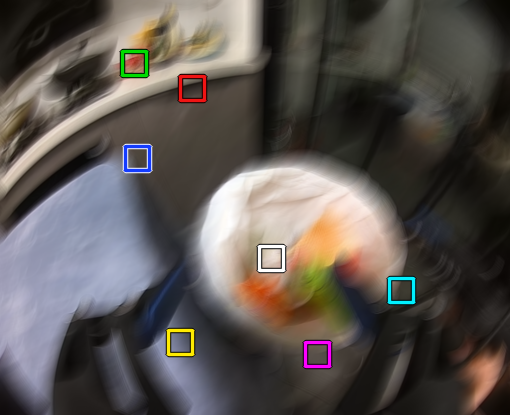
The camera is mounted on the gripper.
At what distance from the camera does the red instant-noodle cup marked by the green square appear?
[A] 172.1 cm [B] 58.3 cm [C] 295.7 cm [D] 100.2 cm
[B] 58.3 cm
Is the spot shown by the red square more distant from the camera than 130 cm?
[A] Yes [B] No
[B] No
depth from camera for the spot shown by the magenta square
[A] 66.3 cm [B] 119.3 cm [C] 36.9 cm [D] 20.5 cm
[A] 66.3 cm
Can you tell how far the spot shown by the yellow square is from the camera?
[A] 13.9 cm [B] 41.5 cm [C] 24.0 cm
[A] 13.9 cm
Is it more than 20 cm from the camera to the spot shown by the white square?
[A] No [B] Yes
[B] Yes
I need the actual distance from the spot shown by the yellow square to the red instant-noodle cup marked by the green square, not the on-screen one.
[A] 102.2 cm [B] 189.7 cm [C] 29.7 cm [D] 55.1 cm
[A] 102.2 cm
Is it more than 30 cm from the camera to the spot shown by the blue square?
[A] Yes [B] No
[A] Yes
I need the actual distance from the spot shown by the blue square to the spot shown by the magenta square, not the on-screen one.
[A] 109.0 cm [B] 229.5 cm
[A] 109.0 cm
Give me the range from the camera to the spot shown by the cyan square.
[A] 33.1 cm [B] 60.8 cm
[B] 60.8 cm
